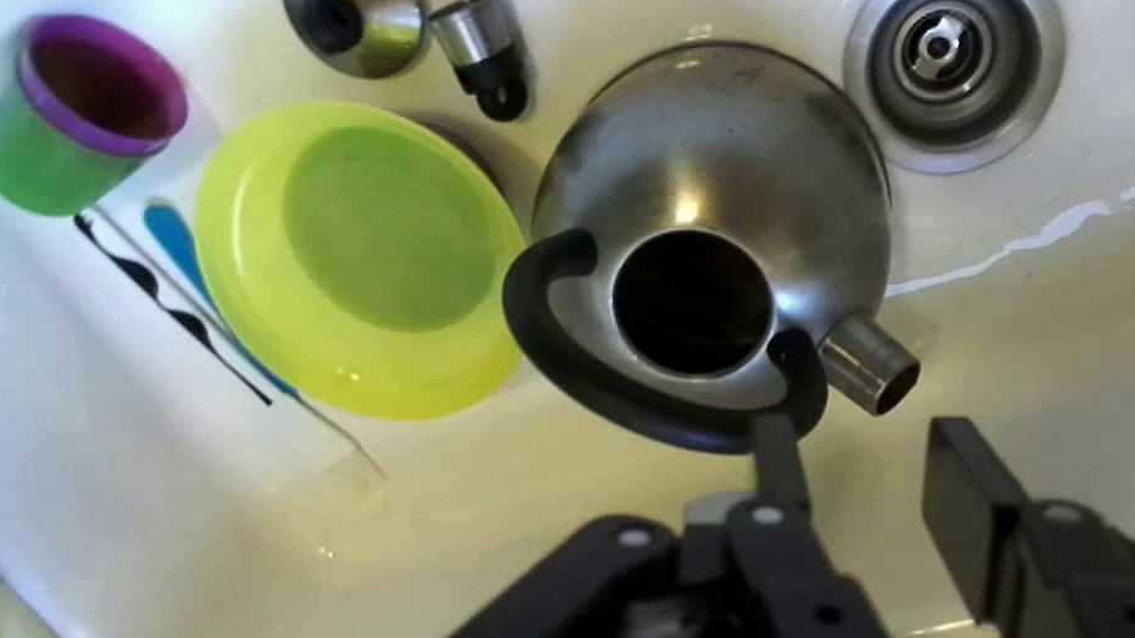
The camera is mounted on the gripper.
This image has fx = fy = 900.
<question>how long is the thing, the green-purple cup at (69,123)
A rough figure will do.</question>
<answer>110 mm.</answer>
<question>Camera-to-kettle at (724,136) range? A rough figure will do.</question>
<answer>397 mm.</answer>
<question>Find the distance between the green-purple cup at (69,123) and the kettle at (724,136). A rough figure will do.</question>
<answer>331 mm.</answer>
